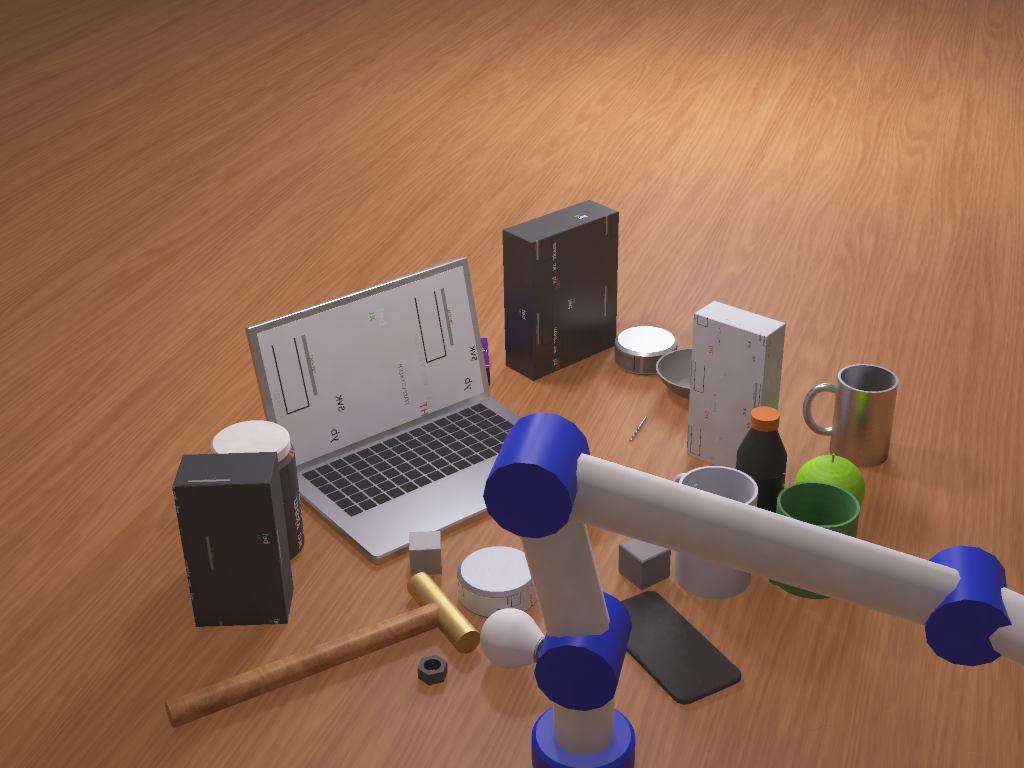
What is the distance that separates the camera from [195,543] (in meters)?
1.334

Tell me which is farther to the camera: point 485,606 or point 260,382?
point 260,382

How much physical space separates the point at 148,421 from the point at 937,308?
1.127 m

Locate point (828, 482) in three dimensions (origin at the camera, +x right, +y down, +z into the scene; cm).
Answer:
(34.6, 10.8, 148.3)

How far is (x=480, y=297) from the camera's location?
6.713ft

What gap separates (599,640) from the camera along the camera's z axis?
1111 mm

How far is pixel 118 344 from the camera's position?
193.4 centimetres

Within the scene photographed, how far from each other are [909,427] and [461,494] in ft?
1.890

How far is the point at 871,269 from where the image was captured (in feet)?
6.914

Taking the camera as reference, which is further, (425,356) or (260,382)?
(425,356)

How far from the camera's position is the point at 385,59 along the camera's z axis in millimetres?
3165

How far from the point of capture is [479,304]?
2025 millimetres

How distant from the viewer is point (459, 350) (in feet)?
5.642

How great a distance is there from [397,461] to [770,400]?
0.446m

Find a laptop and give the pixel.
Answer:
(386, 407)

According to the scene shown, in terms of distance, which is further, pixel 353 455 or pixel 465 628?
pixel 353 455

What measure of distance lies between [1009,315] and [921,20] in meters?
1.656

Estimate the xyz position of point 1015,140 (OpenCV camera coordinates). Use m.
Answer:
(0.966, -0.467, 2.605)
